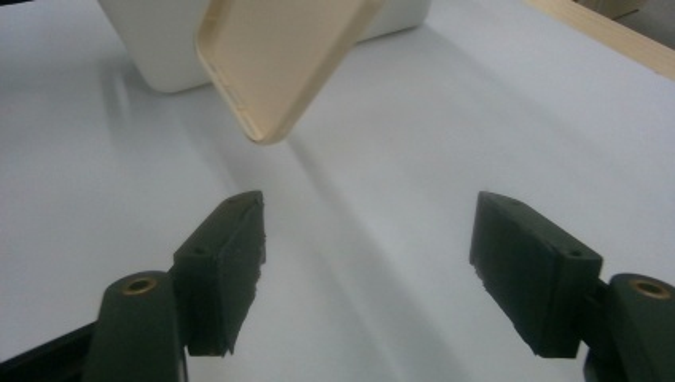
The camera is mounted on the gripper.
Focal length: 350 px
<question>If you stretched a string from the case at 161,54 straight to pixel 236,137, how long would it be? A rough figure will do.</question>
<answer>Around 8 cm.</answer>
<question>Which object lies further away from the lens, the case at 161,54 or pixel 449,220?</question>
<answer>The case at 161,54.</answer>
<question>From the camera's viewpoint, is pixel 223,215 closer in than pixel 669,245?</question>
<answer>Yes.</answer>
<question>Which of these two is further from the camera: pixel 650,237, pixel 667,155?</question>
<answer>Pixel 667,155.</answer>
